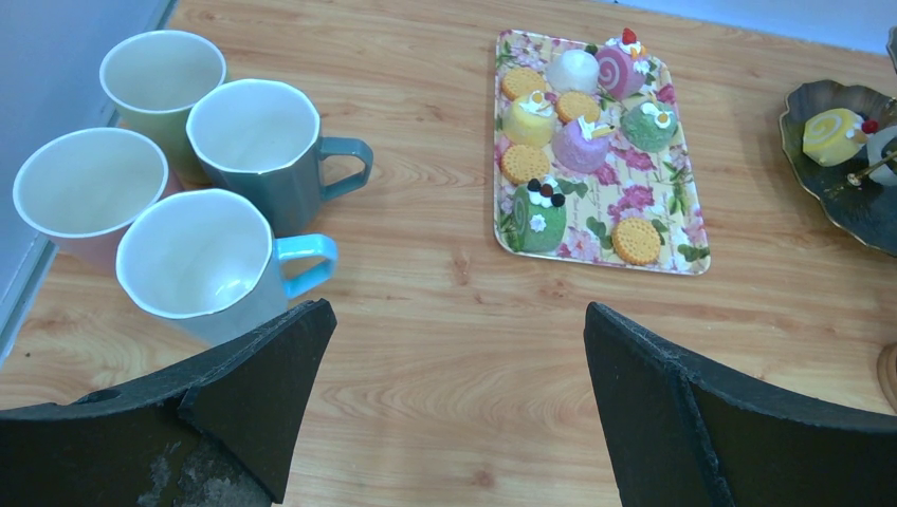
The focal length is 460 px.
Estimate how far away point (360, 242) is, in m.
0.402
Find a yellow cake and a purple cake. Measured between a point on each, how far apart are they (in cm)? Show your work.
Yellow cake: at (531, 116), depth ~ 45.5 cm
Purple cake: at (581, 143), depth ~ 44.9 cm
Offset across the image ~ 5.5 cm
Depth offset = 45.5 - 44.9 = 0.6 cm
Distance = sqrt(offset across the image**2 + depth offset**2) = sqrt(5.5**2 + 0.6**2) = 5.5 cm
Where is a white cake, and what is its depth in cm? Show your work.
Pixel: (571, 73)
Opposite edges: (547, 69), (598, 73)
Apparent size = sqrt((598 - 547)**2 + (73 - 69)**2) = 51 px
True size ~ 5.6 cm
Depth = focal length * true size / apparent size = 460 * 5.6 / 51 = 50.5 cm
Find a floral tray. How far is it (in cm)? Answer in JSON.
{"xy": [640, 185], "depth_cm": 47.6}
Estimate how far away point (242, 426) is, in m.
0.092
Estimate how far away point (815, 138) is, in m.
0.518
